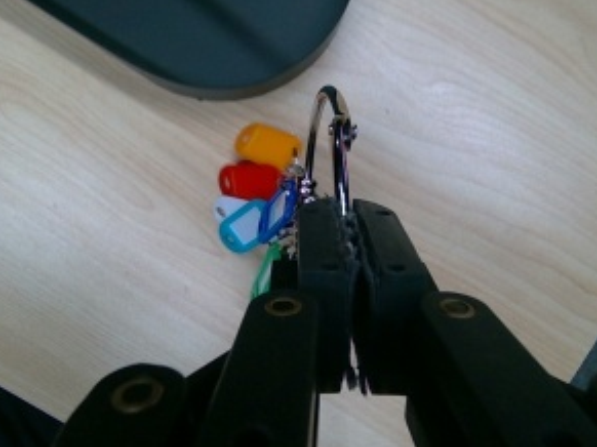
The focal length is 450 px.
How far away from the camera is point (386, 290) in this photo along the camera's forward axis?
8.0 cm

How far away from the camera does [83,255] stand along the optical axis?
25.9 cm

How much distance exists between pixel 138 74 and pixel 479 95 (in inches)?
7.87

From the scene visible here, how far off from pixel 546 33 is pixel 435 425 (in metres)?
0.280

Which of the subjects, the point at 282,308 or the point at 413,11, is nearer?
the point at 282,308

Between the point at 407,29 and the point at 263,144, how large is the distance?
0.367 feet

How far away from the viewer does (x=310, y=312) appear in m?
0.073

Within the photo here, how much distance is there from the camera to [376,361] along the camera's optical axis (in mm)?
82

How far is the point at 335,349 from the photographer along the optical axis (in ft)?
0.267

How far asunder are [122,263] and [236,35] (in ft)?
0.480

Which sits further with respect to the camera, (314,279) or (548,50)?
(548,50)

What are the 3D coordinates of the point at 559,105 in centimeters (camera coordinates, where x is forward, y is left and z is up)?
(26.9, -16.0, 7.3)

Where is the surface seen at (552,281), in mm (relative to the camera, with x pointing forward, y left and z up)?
(274, -159, -37)

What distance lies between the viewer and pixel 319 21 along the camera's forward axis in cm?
25.5

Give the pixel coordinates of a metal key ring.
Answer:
[331, 138]

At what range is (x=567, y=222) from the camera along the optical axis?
10.73 inches

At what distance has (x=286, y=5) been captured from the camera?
0.253 metres
